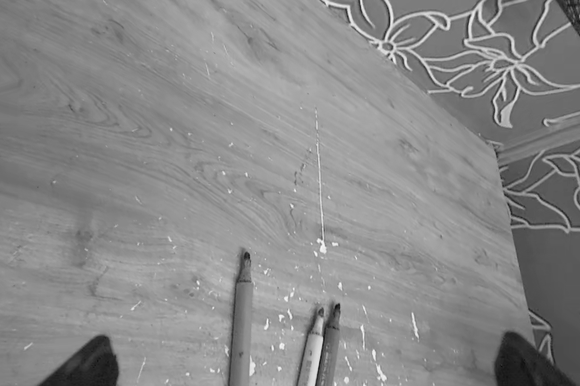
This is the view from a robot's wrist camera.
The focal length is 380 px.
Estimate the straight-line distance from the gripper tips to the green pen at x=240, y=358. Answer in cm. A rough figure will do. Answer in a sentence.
Distance is 25 cm.
